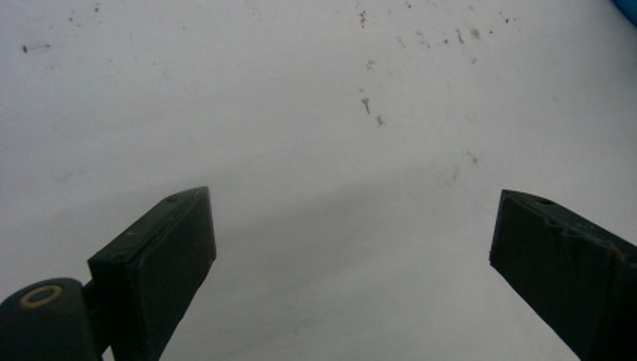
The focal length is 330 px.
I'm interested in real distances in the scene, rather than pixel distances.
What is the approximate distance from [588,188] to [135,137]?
22.7 centimetres

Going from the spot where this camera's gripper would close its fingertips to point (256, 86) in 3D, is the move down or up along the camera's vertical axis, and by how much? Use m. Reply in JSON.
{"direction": "up", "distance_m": 0.050}

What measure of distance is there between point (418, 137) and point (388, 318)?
0.281ft

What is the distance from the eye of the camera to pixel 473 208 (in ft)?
0.53

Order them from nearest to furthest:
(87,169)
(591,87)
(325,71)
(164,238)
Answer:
(164,238) → (87,169) → (325,71) → (591,87)

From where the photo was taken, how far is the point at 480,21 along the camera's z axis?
17.6 cm

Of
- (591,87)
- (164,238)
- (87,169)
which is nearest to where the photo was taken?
(164,238)

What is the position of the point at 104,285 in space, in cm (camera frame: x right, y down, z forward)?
(-4.0, 1.9, 6.0)

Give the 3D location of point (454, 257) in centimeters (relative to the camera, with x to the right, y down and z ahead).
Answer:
(6.5, 3.7, 15.5)

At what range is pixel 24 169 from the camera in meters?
0.13

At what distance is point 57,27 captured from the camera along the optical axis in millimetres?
135

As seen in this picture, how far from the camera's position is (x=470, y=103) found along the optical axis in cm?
16.8

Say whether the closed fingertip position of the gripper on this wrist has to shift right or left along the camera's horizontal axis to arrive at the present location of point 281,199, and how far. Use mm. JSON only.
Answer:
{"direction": "left", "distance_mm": 26}

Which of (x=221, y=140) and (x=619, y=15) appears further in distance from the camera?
(x=619, y=15)

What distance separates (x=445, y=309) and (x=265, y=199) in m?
0.10

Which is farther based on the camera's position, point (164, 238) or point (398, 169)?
point (398, 169)

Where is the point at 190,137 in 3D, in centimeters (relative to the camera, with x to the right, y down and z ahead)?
(-5.5, -1.9, 14.0)

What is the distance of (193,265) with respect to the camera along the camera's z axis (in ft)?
0.28

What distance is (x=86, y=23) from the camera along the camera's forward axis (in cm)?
13.8

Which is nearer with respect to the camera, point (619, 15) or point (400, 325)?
point (400, 325)

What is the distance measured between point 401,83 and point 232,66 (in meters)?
0.08

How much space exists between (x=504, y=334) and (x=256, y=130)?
0.15 meters

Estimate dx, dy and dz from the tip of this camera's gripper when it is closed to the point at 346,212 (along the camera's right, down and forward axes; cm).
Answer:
(0.3, 0.7, 3.5)

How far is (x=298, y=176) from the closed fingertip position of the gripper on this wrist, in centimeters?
3.9

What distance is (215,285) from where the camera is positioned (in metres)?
0.13

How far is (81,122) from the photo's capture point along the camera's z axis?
0.435 feet

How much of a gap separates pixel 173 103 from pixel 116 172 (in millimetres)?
37
